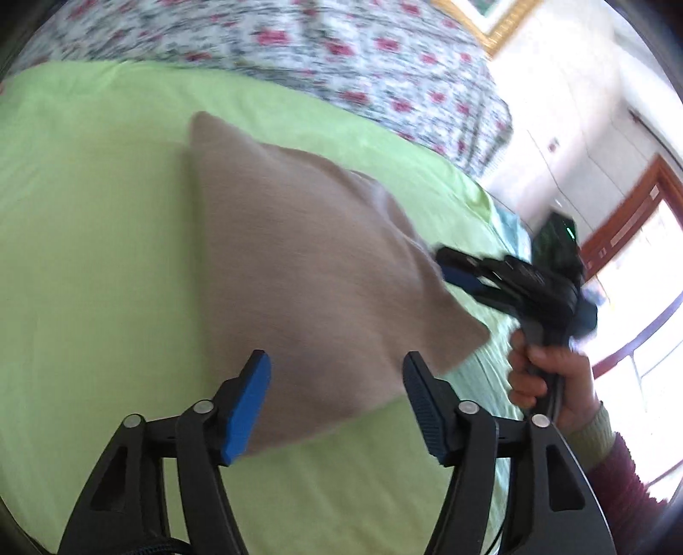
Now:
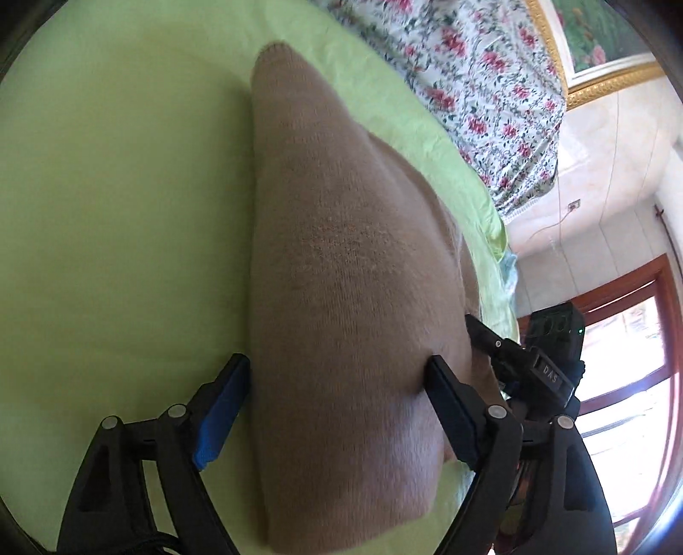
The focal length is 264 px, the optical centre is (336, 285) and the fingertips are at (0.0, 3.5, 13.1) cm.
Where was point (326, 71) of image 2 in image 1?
[247, 117]
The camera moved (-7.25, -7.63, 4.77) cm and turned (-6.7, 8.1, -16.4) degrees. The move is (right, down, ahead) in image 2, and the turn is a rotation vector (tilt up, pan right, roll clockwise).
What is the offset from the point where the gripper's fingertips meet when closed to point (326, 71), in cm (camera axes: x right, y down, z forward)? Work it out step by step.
In image 1: (247, 117)
Lens distortion: too large to triangulate
Depth: about 20.3 cm
Right of the camera: about -1.0 cm
Down from the camera: about -21.9 cm
Offset = (right, down, depth) - fingertips = (-1.0, -21.9, 20.3) - (0.0, 3.5, 13.1) = (-1.0, -25.4, 7.2) cm
Would closing now pinch that exact spot? no
